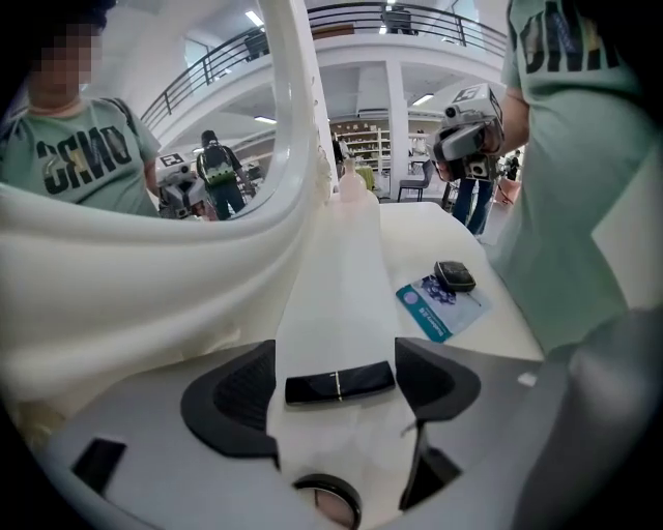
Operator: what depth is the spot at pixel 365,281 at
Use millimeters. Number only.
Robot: 186
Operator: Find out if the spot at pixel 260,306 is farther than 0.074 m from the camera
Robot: Yep.
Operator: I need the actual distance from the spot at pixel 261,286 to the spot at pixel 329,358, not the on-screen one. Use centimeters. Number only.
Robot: 8.7
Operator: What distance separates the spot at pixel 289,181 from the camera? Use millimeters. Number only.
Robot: 186
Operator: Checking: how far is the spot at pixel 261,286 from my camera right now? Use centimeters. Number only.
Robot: 10.0
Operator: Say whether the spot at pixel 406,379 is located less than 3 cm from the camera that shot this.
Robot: Nope.
